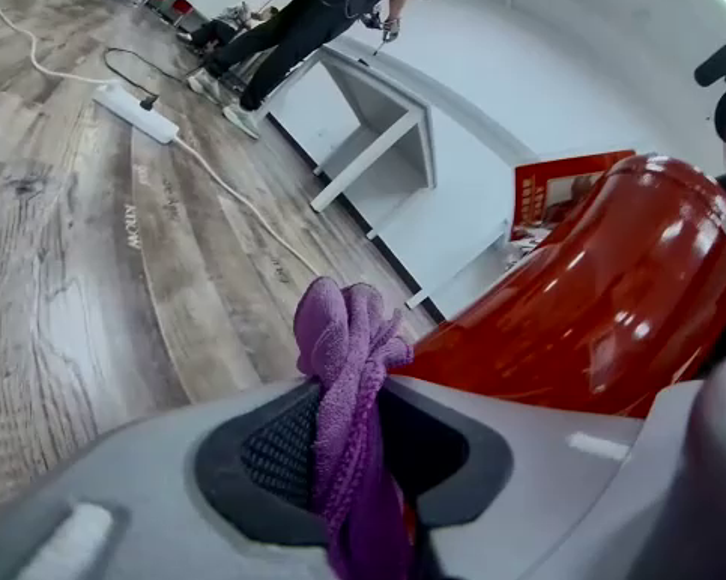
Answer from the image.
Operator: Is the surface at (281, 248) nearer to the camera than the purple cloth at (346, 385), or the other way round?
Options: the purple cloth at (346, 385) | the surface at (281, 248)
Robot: the purple cloth at (346, 385)
